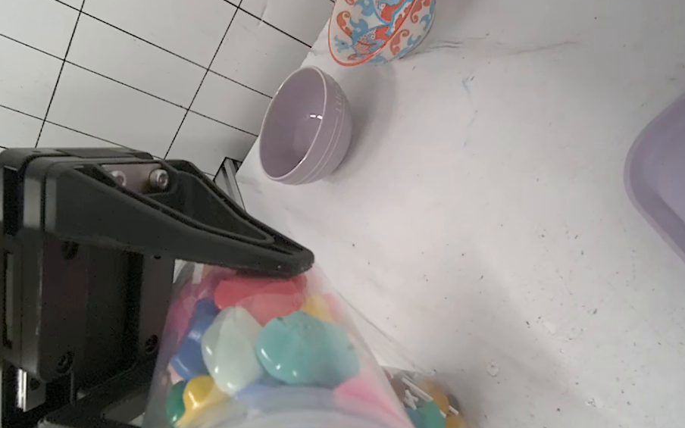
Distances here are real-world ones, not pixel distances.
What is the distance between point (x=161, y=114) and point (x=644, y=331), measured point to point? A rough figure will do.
58 cm
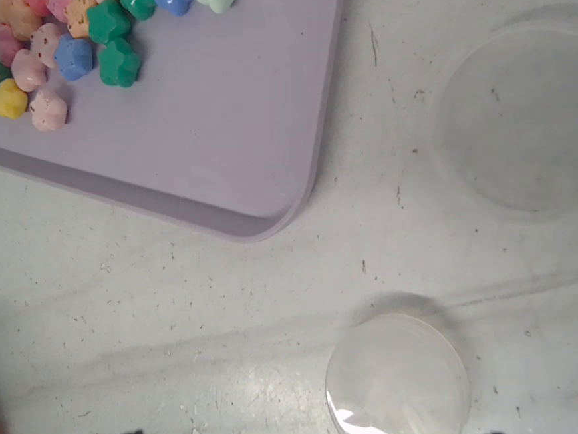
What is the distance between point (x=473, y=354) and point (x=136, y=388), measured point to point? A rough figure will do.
19 cm
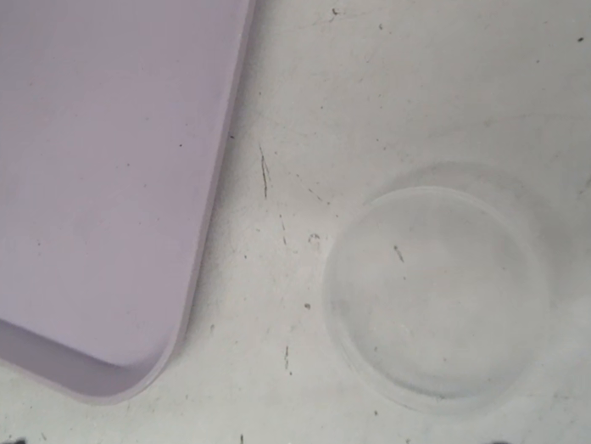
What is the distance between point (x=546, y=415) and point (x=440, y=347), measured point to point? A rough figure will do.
3 cm
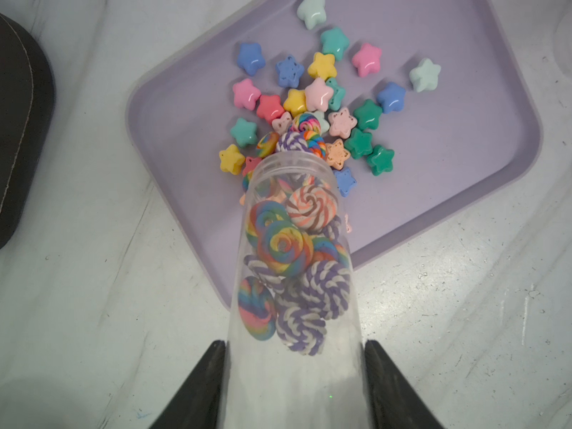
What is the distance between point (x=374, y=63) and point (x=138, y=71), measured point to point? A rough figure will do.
20 cm
